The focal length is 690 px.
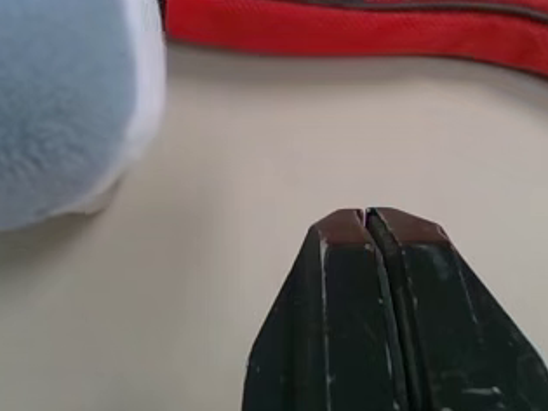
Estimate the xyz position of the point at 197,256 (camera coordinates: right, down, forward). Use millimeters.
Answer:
(-19, 12, 171)

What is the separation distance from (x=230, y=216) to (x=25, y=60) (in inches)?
2.64

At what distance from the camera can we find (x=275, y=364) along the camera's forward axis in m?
0.068

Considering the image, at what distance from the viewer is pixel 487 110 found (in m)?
0.198

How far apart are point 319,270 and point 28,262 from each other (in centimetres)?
11.6

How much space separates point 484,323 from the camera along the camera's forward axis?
0.068 metres

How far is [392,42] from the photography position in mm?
195

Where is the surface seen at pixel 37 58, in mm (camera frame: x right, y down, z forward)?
(-44, -28, 129)

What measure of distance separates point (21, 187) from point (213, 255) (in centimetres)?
5.2

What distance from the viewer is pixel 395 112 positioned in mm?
197

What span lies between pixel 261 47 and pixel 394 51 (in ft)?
0.126

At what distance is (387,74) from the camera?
0.202 m

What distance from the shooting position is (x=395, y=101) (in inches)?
7.79

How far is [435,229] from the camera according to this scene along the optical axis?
0.081 metres

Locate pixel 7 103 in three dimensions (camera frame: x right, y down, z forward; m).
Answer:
(-0.050, -0.019, 0.129)

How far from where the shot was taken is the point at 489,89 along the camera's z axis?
0.201 m

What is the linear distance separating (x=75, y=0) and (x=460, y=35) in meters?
0.112
